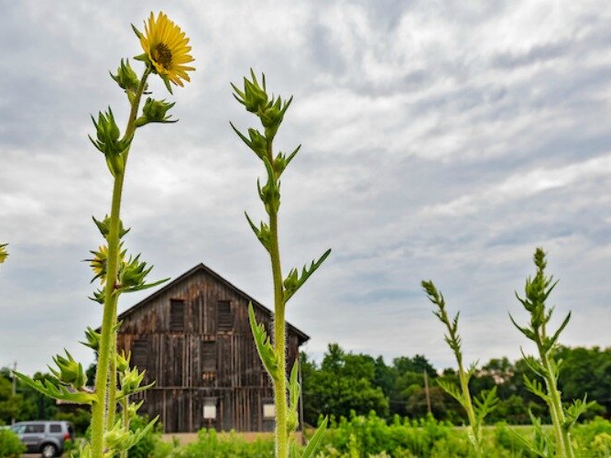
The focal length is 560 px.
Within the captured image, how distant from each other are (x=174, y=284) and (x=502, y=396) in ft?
175

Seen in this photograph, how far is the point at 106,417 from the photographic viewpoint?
1638 mm

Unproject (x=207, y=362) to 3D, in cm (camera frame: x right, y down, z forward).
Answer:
(-493, 672, 2839)

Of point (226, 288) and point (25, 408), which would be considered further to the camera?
point (25, 408)

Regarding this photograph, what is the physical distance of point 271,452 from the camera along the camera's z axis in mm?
10077

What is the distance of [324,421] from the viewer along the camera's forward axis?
1220 millimetres

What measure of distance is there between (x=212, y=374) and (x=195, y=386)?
963 millimetres

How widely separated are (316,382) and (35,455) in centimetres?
3134

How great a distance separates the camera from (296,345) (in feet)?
96.3

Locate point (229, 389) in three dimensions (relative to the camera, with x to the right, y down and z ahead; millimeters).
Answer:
(-3775, 7988, 27973)

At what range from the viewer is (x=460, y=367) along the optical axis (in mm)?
3116

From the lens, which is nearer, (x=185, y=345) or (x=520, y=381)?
(x=185, y=345)

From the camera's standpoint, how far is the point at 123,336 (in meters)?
28.0

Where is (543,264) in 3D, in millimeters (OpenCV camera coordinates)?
(1186, 176, 2771)

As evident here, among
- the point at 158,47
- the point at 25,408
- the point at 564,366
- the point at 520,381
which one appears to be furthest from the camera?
the point at 520,381

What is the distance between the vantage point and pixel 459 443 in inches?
331

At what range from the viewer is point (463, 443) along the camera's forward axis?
27.5 feet

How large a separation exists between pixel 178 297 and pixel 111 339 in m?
28.5

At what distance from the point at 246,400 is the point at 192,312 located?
5213 millimetres

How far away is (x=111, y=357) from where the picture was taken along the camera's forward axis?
67.6 inches

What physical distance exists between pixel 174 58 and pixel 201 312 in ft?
92.0

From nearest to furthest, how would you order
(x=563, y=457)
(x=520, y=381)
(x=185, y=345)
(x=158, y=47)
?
1. (x=158, y=47)
2. (x=563, y=457)
3. (x=185, y=345)
4. (x=520, y=381)

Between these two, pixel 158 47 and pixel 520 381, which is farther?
pixel 520 381
